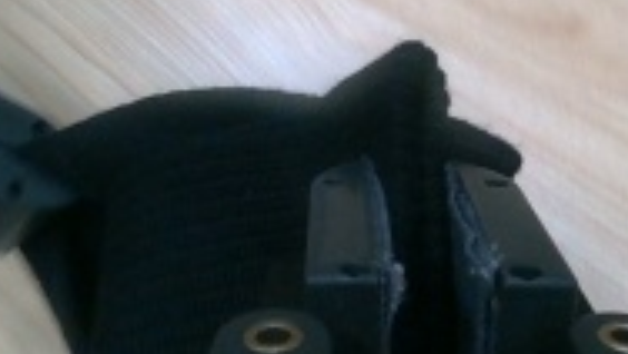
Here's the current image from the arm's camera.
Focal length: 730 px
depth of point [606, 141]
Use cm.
18.3 centimeters
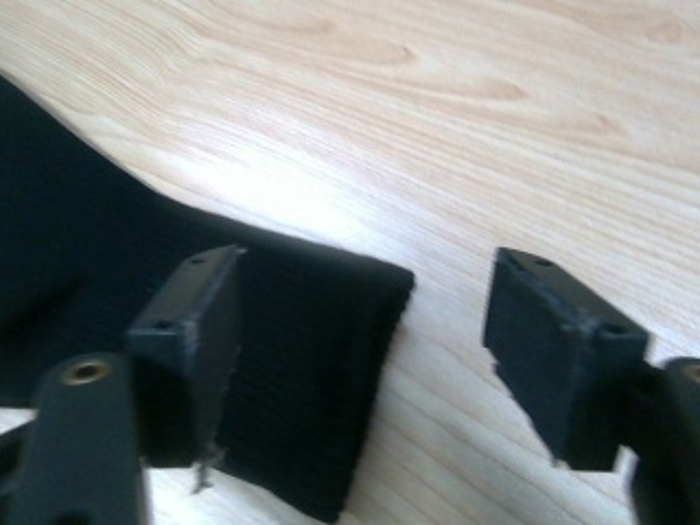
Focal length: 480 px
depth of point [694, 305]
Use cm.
15.4 centimeters
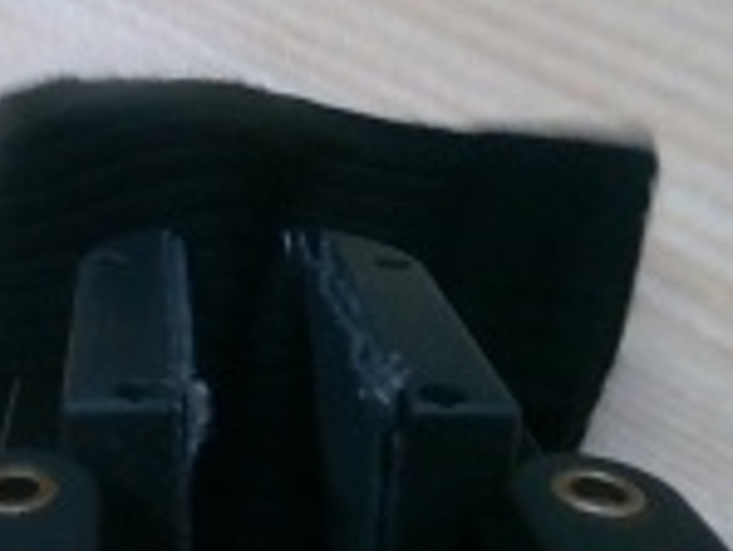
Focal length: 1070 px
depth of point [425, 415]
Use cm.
7.5 centimeters
